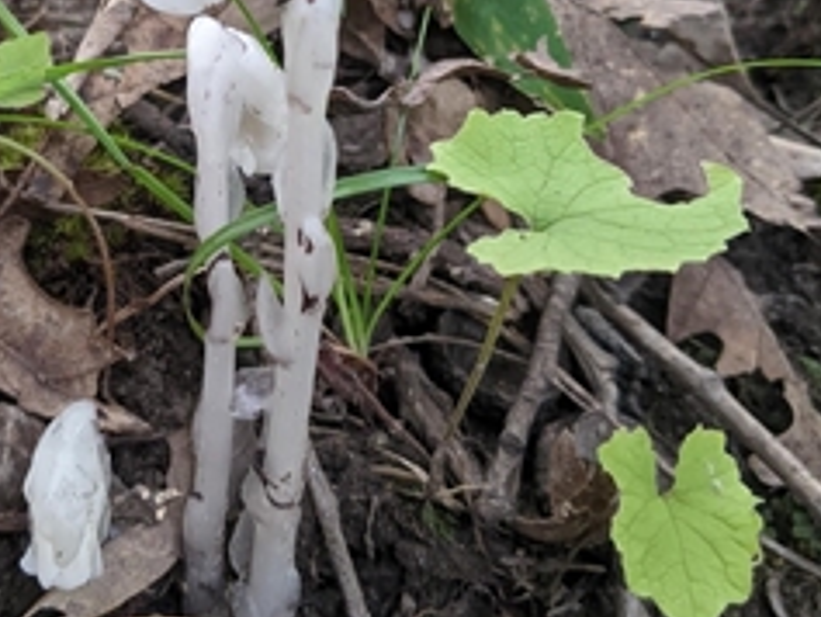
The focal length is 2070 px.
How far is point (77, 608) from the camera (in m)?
0.273
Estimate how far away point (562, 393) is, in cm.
31.4
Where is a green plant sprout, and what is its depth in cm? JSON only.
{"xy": [611, 244], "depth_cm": 24.8}
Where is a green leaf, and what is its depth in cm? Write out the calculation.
Pixel: (580, 199)
Edges: (431, 157), (725, 244)
Span in pixels = sqrt((725 - 431)**2 + (244 - 157)**2) = 307 px
Real span ~ 3.8 cm
Distance from the camera = focal length * real span / span in pixels = 2070 * 3.8 / 307 = 25.6 cm
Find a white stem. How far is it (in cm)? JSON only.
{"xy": [299, 279], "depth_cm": 24.1}
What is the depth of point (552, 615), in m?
0.291
